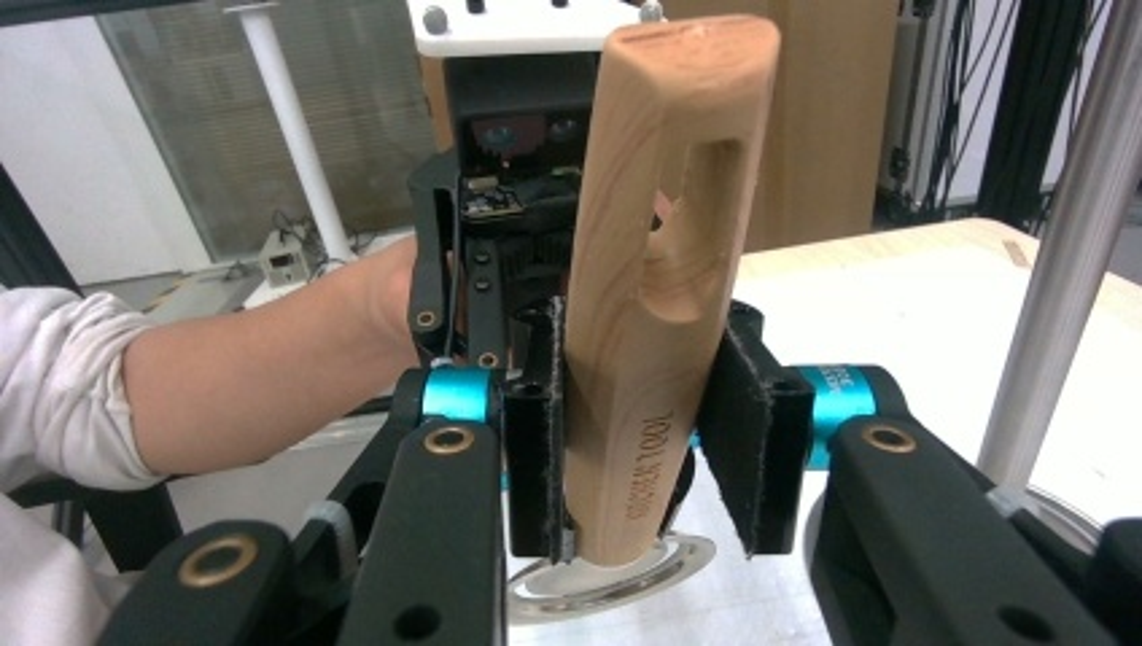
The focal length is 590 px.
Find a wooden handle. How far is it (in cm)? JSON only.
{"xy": [688, 71], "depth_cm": 6.4}
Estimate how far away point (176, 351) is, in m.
0.354
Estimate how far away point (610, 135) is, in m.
0.070
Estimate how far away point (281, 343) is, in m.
0.335
